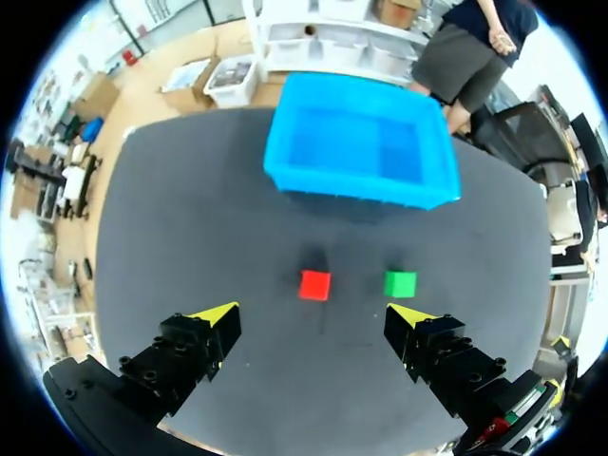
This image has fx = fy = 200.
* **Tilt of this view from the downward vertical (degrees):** 10
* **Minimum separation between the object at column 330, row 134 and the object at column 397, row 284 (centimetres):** 8.4
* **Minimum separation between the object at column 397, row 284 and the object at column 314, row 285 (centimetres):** 7.1
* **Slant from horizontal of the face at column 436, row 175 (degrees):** 88
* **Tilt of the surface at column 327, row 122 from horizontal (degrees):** 3
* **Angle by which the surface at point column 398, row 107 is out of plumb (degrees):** 3
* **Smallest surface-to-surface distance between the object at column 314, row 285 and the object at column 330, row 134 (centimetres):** 9.2
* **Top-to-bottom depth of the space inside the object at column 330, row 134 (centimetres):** 7.0
